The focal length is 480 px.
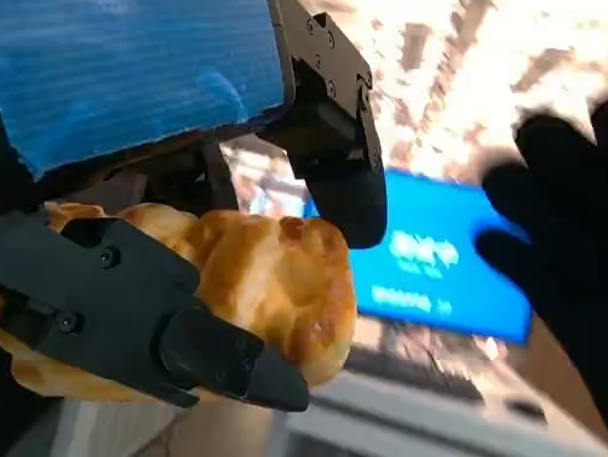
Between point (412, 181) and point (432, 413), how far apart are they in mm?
515

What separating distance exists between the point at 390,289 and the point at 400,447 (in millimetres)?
347

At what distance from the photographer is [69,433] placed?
1321mm

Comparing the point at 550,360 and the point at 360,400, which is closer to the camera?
the point at 360,400

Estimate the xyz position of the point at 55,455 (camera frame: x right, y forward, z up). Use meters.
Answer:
(-0.711, 1.307, -0.646)

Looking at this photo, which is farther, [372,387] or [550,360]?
[550,360]

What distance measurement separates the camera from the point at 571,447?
0.848 meters

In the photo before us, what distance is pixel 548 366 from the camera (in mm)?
2687

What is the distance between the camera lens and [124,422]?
5.387 feet

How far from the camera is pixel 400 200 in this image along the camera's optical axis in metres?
1.102

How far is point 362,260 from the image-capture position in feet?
3.545

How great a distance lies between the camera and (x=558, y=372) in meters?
2.684

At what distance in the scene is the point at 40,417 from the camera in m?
1.385

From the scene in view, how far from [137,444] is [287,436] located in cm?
82.4

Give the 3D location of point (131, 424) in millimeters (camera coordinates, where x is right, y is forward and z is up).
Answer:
(-635, 1700, -721)

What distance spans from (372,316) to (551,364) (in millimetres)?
2121
